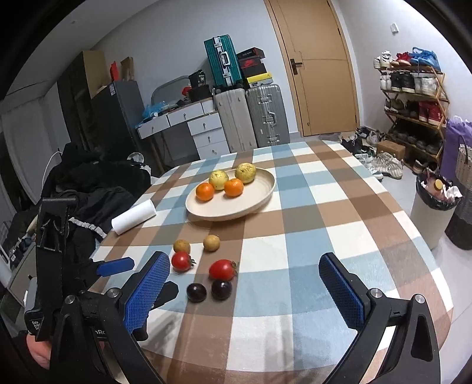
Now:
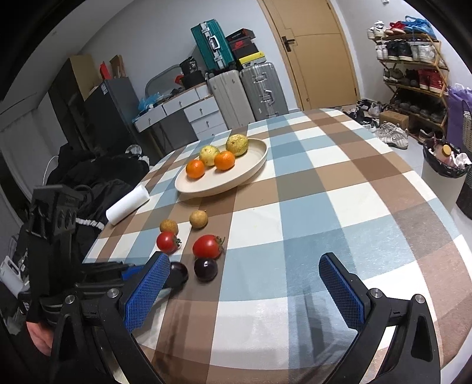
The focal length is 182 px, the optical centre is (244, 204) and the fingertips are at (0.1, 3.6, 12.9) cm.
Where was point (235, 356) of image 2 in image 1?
[247, 362]
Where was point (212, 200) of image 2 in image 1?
[222, 225]
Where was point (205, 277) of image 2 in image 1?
[221, 296]
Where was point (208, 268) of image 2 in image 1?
[224, 288]
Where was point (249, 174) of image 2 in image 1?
[258, 205]
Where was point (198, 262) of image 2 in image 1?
[216, 283]
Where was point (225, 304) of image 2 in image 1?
[239, 319]
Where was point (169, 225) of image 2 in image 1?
[183, 246]
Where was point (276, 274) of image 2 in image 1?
[283, 296]
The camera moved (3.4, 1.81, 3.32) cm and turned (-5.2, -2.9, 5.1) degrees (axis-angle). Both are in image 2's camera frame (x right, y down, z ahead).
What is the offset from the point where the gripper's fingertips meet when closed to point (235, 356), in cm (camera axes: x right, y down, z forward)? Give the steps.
Match in image 1: (247, 362)
Lens distortion: too large to triangulate
Estimated depth ≈ 11.7 cm
Right of the camera ≈ -0.8 cm
Down from the camera ≈ 13.3 cm
Offset = (right, down, depth) − fingertips = (-0.8, 13.3, 11.7) − (0.1, 3.6, 12.9) = (-0.9, 9.7, -1.2) cm
Is that point where the fingertips would close? no
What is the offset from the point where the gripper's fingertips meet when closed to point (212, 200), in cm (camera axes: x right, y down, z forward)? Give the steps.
Match in image 1: (222, 225)
Lens distortion: small
Without the rotation = (222, 225) rotated by (5.2, 2.9, -5.1) degrees = (233, 210)
Shift in x = 233 − 212 = 21 px
Pixels from centre = 233 − 244 = -11 px
Depth = (focal length × move right − pixels from centre × move ahead) ÷ shift = (182 × 3.4 − (-11) × 3.32) ÷ 21 = (618.8 − (-36.52)) ÷ 21 = 655.32 ÷ 21 = 31.2 cm
Right of the camera = (x − centre x) × depth ÷ focal length = (212 − 244) × 31.2 ÷ 182 = -5.5 cm
Down from the camera = (y − centre y) × depth ÷ focal length = (200 − 204) × 31.2 ÷ 182 = -0.7 cm
Offset = (right, down, depth) − fingertips = (-5.5, -0.7, 31.2) − (0.1, 3.6, 12.9) = (-5.6, -4.3, 18.3) cm
Is that point where the fingertips would close? no
